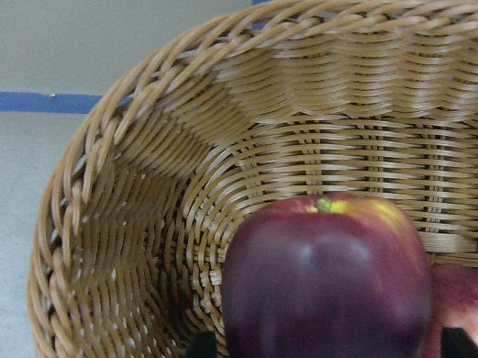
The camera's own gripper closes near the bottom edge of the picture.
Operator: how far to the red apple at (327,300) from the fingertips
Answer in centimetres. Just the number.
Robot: 2.0
